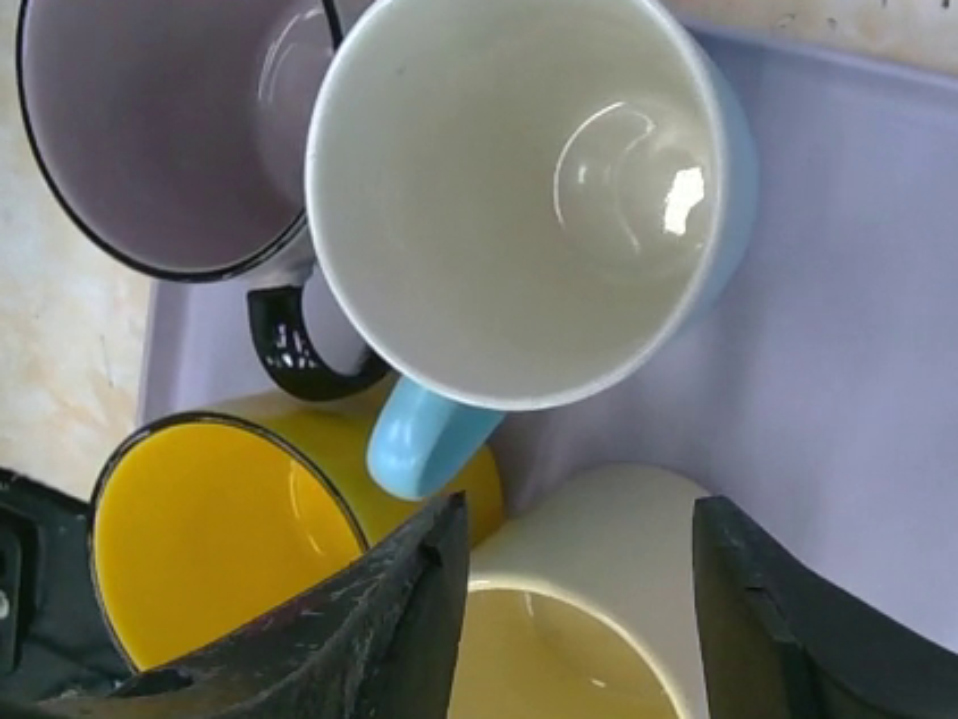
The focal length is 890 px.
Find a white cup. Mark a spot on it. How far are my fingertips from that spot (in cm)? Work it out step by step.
Where the fingertips would meet: at (581, 516), depth ~ 14.9 cm
White cup: at (530, 155), depth ~ 23.7 cm
Forward = object depth - fingertip depth = 23.7 - 14.9 = 8.8 cm
Right of the fingertips ~ -1.6 cm
Down from the fingertips ~ -8.4 cm
Straight-line distance = sqrt(forward**2 + right**2 + down**2) = sqrt(8.8**2 + (-1.6)**2 + (-8.4)**2) = 12.3 cm
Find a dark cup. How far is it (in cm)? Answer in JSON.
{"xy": [182, 19], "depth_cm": 23.7}
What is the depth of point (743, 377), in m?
0.259
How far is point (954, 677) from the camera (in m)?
0.075
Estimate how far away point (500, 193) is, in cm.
22.5
